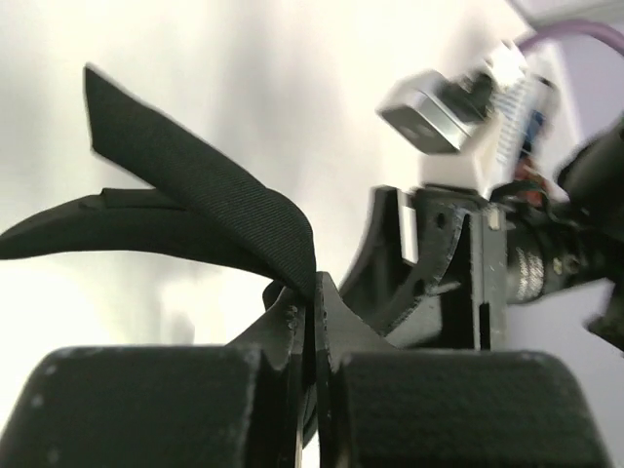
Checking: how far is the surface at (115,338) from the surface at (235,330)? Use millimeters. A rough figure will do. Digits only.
102
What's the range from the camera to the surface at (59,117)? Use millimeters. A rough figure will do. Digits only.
235
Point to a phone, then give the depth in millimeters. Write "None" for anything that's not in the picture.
None
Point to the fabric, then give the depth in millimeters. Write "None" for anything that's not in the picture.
(195,185), 105 mm
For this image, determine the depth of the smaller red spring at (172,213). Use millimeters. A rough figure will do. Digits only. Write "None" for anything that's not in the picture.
None
